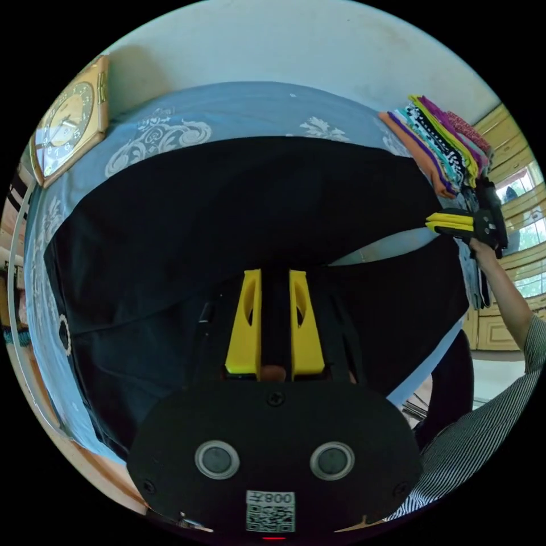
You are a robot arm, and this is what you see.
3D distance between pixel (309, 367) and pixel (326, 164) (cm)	32
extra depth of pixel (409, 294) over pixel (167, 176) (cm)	5
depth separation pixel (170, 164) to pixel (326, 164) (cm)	6
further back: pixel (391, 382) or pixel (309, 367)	pixel (391, 382)
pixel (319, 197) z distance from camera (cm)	23
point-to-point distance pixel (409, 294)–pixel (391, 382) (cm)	17
